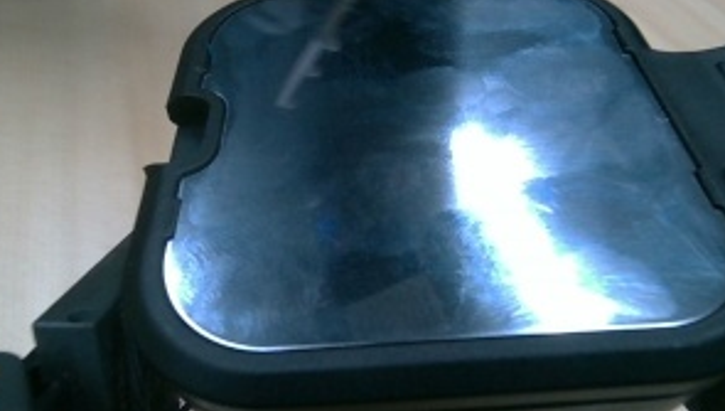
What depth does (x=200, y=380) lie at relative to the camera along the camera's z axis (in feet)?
0.182

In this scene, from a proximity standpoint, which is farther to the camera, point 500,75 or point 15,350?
point 15,350

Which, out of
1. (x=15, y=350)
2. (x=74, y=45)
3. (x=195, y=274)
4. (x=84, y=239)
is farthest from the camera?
(x=74, y=45)

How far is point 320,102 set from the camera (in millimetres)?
75

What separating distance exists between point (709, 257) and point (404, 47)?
4.9cm

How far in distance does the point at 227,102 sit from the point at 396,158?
26 mm

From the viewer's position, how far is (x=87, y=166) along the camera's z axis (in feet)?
0.716

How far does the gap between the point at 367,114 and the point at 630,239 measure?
0.037 metres

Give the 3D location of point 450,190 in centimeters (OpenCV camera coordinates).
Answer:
(1.1, -0.2, 6.6)

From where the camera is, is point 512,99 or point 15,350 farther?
point 15,350

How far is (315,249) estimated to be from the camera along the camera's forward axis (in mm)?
62

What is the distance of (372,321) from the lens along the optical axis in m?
0.057

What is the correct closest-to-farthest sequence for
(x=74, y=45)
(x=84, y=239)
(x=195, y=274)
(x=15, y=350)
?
1. (x=195, y=274)
2. (x=15, y=350)
3. (x=84, y=239)
4. (x=74, y=45)

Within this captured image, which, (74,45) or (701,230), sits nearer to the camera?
(701,230)

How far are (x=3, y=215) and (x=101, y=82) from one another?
3.11 inches

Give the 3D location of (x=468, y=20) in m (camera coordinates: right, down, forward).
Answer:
(0.017, -0.029, 0.084)

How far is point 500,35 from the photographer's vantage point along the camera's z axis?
3.21 inches

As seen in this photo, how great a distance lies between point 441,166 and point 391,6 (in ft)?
0.107

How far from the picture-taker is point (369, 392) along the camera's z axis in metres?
0.055

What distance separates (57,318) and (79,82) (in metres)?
0.220

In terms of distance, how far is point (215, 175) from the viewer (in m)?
0.068

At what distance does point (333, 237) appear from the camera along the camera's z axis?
0.207ft

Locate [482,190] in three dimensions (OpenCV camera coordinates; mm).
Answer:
(15, -2, 66)
